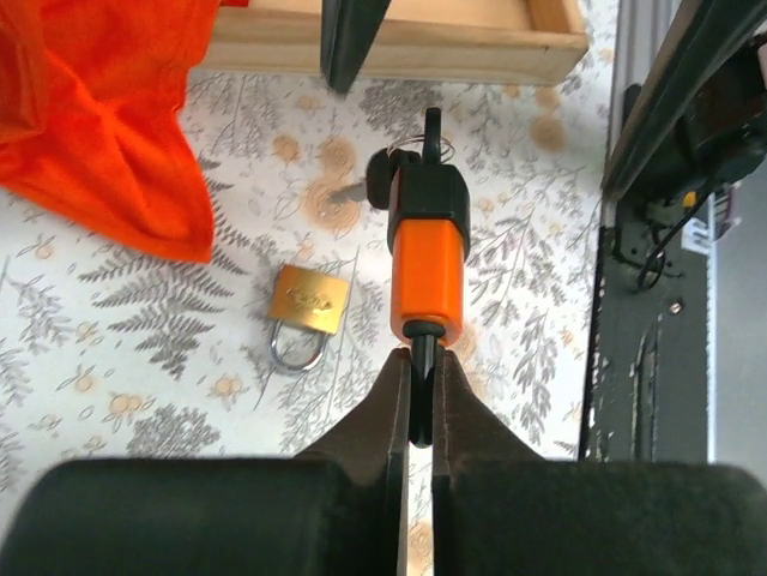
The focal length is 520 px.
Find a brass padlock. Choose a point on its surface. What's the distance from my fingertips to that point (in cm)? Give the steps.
Where the fingertips would meet: pixel (425, 358), depth ≈ 14.9 cm
Brass padlock: pixel (312, 293), depth ≈ 35.4 cm
Ahead = object depth − fingertip depth = 35.4 − 14.9 = 20.5 cm
Right of the fingertips ≈ -8.1 cm
Down from the fingertips ≈ -1.9 cm
Total distance = √(ahead² + right² + down²) = √(20.5² + (-8.1)² + (-1.9)²) = 22.1 cm
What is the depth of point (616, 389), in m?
0.433
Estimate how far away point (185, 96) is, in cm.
37.6
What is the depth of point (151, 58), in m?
0.334
